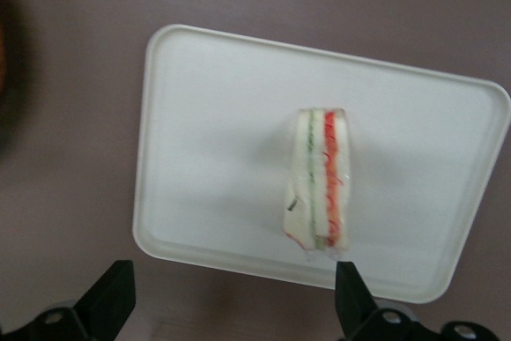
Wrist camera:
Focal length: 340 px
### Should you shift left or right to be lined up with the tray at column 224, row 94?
The side of the gripper that the tray at column 224, row 94 is on is the left.

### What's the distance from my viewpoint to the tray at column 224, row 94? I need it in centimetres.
The range from the camera to the tray at column 224, row 94 is 36.4cm.

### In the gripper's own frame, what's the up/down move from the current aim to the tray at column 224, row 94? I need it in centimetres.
The vertical component of the tray at column 224, row 94's offset from the gripper axis, in the wrist image, is 8.3cm up.

